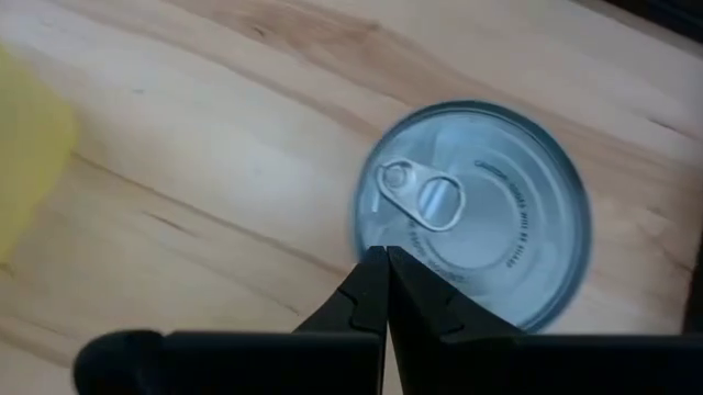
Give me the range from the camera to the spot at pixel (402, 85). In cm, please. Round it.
17 cm

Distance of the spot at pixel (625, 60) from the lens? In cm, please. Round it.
18 cm

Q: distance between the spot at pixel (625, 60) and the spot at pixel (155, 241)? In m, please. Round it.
0.24 m

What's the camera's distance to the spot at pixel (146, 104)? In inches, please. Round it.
6 in

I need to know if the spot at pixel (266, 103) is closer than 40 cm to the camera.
yes

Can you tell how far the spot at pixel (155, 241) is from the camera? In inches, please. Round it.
6 in

